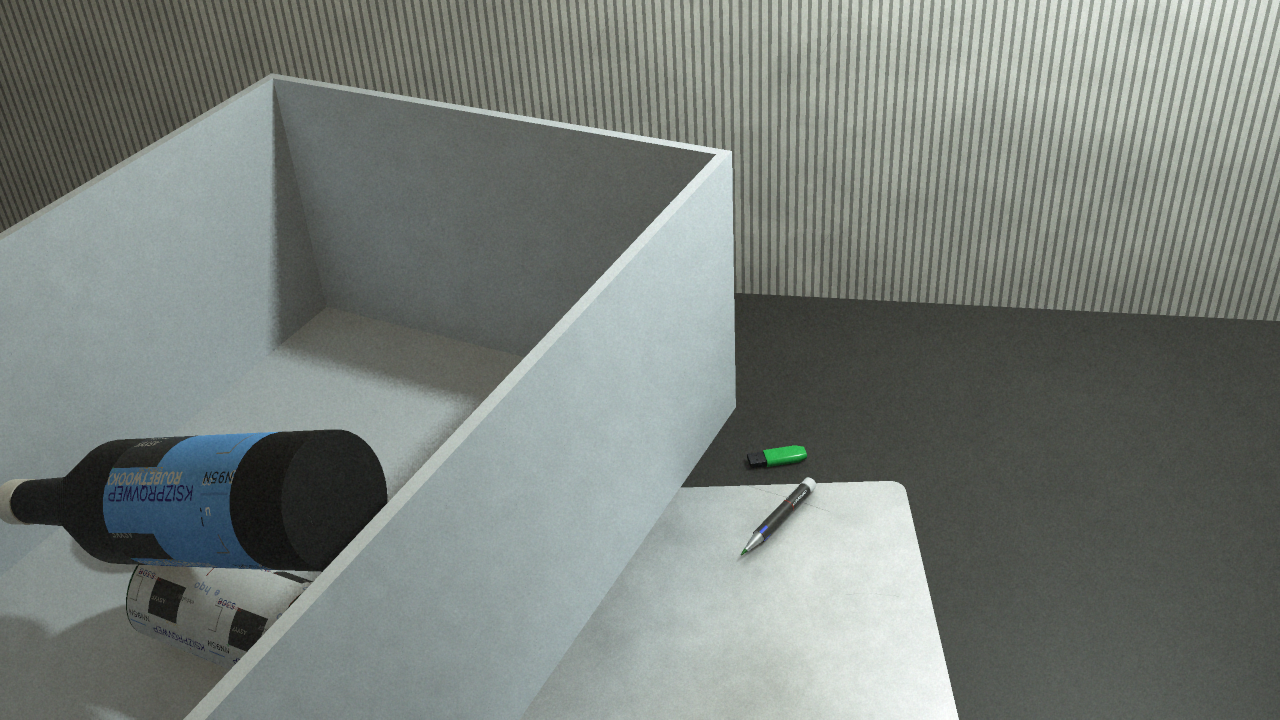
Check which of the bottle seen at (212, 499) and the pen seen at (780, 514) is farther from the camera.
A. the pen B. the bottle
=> A.
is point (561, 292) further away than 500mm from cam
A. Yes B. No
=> A.
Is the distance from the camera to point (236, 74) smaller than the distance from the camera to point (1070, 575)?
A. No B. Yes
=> A.
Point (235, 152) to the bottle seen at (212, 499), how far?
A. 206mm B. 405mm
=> B.
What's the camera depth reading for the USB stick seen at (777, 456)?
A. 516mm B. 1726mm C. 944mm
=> C.
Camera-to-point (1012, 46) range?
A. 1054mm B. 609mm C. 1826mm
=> A.
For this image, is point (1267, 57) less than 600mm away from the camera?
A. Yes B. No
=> B.
